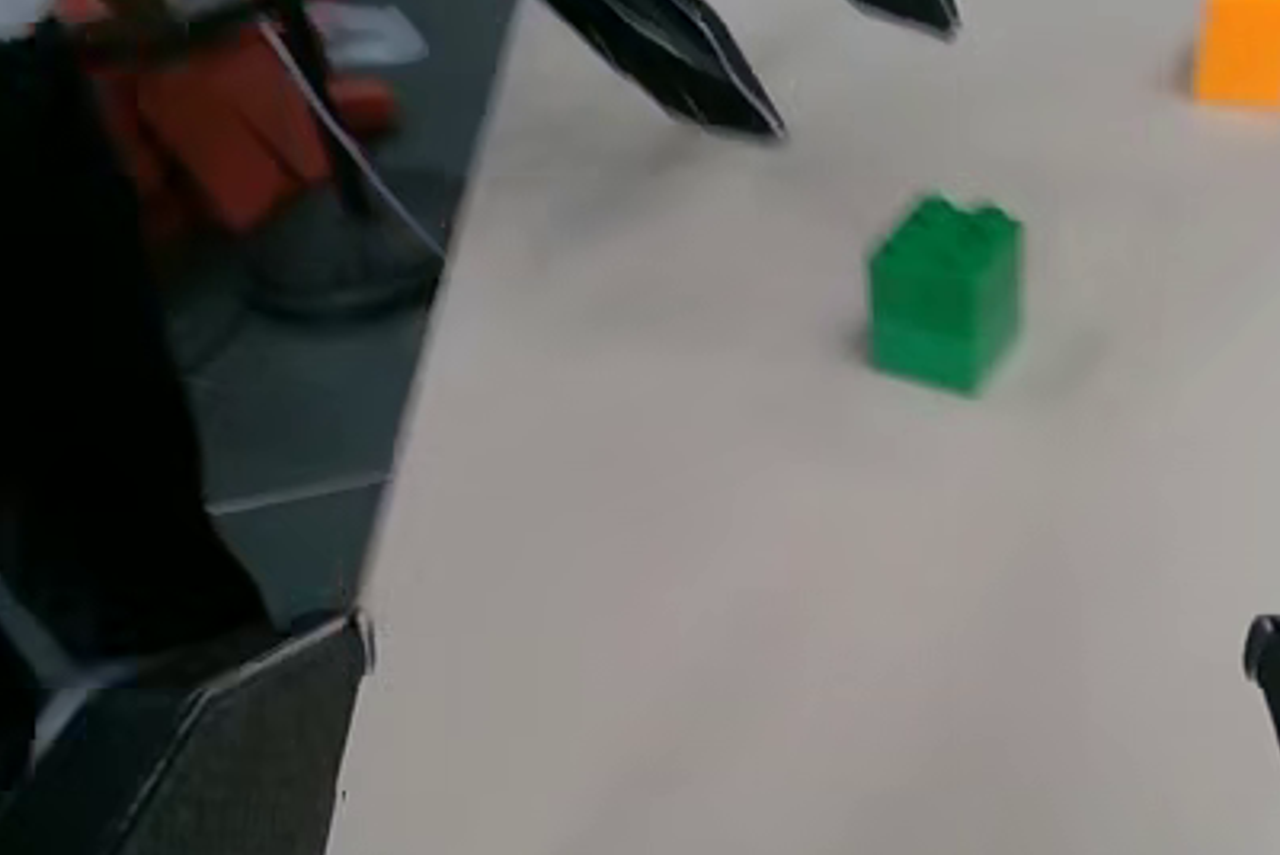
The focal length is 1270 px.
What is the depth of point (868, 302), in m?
0.36
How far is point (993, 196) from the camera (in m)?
0.40
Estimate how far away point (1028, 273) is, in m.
0.37
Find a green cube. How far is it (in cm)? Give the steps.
Pixel: (948, 270)
Endpoints: (945, 200), (945, 385)
Size in pixels = 385 - 200 = 185 px
Physical size ≈ 4.8 cm
Distance = focal length · physical size / size in pixels = 1270 · 4.8 / 185 = 33.0 cm
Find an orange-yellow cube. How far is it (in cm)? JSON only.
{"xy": [1252, 20], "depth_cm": 40.6}
